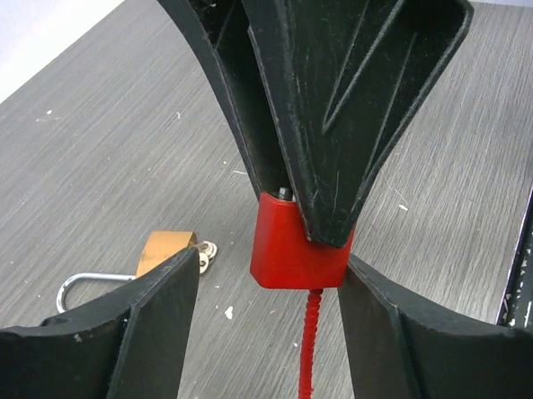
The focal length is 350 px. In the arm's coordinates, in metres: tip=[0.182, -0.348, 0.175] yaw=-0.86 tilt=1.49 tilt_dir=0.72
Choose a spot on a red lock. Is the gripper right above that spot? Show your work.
Red lock: at (288, 261)
Spot straight below the gripper: (302, 351)
Offset right in the image: about 0.013 m (measured parallel to the ground, though from here the point appears left of the landing spot)
Offset up in the image: about -0.017 m (measured parallel to the ground, though from here the point appears above the landing spot)
Image right, in the arm's axes = (cos(yaw), sin(yaw)) = (cos(-0.86), sin(-0.86)) = (0.652, -0.758)
Image up, in the arm's axes = (-sin(yaw), cos(yaw)) = (0.758, 0.652)
Move = offset right * image right + offset up * image up = 0.013 * (0.652, -0.758) + (-0.017) * (0.758, 0.652) = (-0.004, -0.021) m
Goal = tip + move = (0.182, -0.348) + (-0.004, -0.021) = (0.178, -0.369) m
Distance to move = sqrt((-0.004)^2 + (-0.021)^2) = 0.021 m
Lined up (within 0.02 m)? 0.021 >= 0.02, so no
